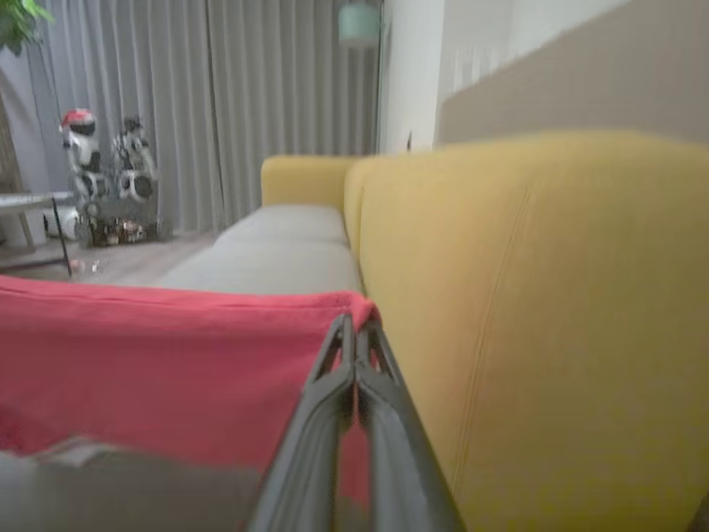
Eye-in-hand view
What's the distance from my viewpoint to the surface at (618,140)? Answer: 31.0 cm
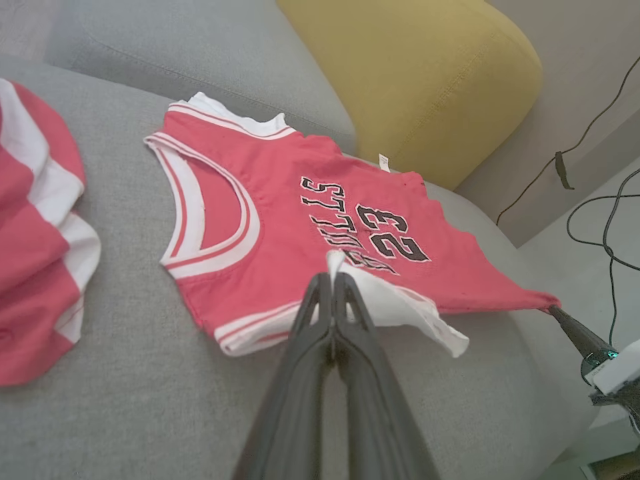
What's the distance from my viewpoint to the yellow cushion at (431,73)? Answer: 68.0 cm
